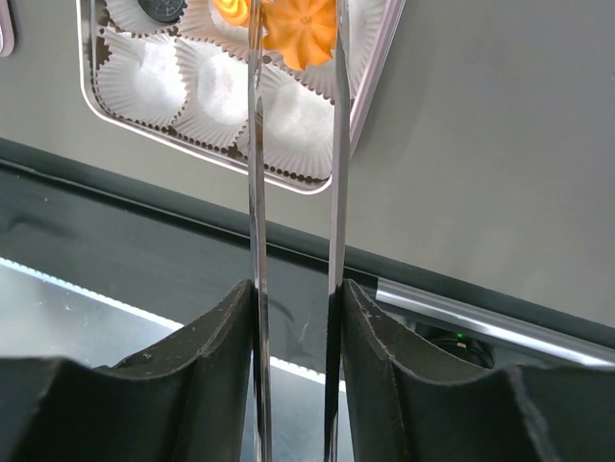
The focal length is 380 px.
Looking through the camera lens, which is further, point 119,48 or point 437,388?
point 119,48

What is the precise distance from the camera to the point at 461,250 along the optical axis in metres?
0.283

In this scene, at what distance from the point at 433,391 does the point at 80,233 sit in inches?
16.83

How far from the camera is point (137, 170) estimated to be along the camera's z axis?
336 millimetres

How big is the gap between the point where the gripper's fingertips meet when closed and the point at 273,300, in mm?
208

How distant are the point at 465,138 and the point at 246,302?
198 millimetres

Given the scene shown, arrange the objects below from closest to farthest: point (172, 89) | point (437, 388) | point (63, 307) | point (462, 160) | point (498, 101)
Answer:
point (437, 388)
point (498, 101)
point (462, 160)
point (172, 89)
point (63, 307)

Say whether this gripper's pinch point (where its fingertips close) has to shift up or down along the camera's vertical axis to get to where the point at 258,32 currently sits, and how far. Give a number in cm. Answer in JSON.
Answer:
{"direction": "up", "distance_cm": 11.7}

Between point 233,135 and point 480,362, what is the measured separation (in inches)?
9.98

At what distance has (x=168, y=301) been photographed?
39.2 cm

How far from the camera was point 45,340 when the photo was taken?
49.5 centimetres

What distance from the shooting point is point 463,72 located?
231 millimetres

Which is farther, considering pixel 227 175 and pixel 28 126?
pixel 28 126

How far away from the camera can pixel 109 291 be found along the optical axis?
1.353 feet

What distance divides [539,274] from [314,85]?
210 millimetres

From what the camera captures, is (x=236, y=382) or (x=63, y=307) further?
(x=63, y=307)

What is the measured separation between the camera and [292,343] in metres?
0.364

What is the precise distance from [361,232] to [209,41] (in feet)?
0.563

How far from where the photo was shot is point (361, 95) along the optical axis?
8.52 inches

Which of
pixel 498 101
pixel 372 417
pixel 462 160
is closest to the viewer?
pixel 372 417

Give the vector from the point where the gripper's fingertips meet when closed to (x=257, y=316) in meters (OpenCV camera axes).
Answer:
(-0.014, 0.009, -0.013)

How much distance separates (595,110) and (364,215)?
157 mm

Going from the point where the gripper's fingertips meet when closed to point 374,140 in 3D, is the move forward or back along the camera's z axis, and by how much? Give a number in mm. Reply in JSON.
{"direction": "forward", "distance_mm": 116}

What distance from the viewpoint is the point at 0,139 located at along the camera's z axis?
1.215 ft

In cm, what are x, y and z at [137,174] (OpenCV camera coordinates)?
(-15.3, -5.4, 33.8)

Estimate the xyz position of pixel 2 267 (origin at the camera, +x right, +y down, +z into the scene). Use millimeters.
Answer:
(-371, 40, 453)

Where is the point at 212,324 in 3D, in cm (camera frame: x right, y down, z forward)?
(-2.4, 2.3, 9.5)
